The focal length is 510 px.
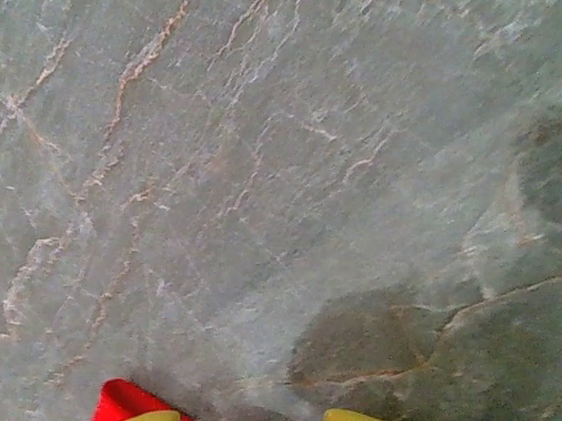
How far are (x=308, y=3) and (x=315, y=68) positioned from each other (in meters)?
0.01

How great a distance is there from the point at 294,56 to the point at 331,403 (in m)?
0.07

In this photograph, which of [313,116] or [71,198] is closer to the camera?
[313,116]

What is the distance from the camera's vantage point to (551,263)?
0.259 feet

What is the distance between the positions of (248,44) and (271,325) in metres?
0.06

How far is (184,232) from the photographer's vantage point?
0.378 feet

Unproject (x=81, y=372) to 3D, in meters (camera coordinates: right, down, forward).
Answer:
(-0.057, 0.046, 0.137)

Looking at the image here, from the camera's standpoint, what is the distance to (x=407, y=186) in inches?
3.52

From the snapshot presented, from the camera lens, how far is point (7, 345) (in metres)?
0.16

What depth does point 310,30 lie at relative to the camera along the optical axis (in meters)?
0.10

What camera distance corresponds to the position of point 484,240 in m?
0.08

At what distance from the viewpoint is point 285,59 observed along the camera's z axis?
0.328 feet

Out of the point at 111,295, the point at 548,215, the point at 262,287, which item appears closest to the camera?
the point at 548,215

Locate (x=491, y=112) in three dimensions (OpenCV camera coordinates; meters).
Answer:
(0.033, -0.015, 0.082)

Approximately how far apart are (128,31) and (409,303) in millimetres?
89

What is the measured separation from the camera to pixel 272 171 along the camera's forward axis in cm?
10.3

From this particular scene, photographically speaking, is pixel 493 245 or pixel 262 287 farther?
pixel 262 287

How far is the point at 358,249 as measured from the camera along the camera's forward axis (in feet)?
0.31

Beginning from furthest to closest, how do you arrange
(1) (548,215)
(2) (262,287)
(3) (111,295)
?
(3) (111,295) > (2) (262,287) > (1) (548,215)

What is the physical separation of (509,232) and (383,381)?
35 millimetres

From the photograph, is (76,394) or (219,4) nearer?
(219,4)

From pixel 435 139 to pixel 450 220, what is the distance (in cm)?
1.4

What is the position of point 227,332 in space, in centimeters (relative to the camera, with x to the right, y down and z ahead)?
(-1.2, 2.7, 11.1)
